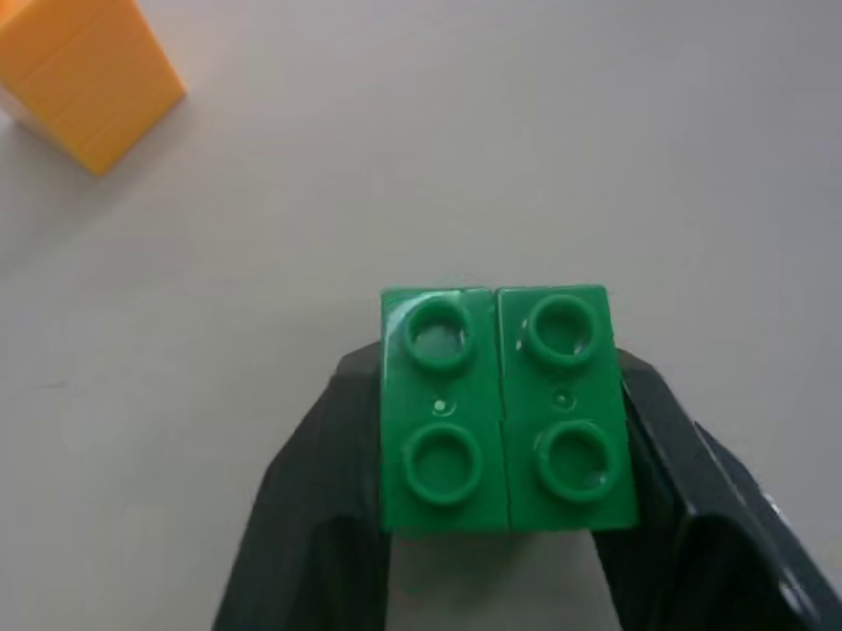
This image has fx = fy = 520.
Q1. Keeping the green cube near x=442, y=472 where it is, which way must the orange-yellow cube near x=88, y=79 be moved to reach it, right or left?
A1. right

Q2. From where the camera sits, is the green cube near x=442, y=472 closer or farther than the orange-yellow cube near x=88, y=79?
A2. closer

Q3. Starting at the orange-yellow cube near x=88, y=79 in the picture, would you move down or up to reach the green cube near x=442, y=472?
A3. down

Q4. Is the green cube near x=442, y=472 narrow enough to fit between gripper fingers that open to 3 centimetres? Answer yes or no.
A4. yes

